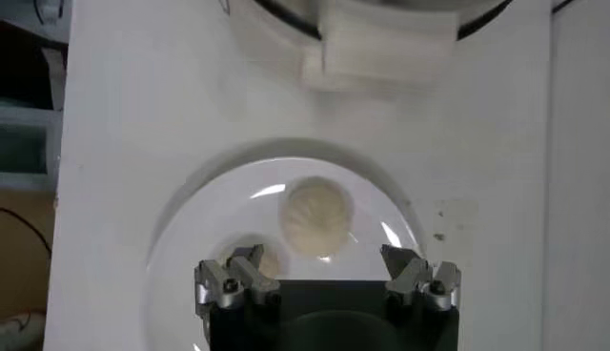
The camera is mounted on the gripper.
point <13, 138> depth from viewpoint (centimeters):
78.0
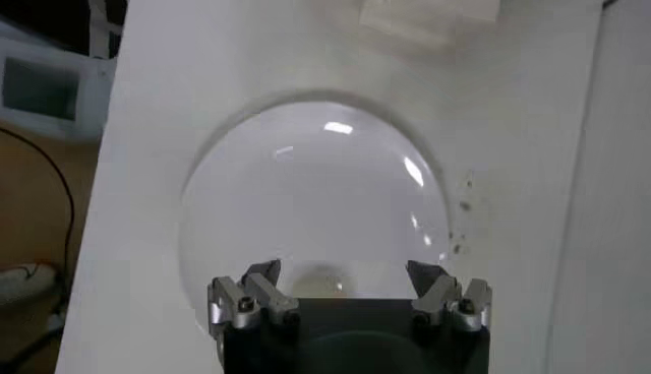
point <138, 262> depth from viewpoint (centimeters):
37.7
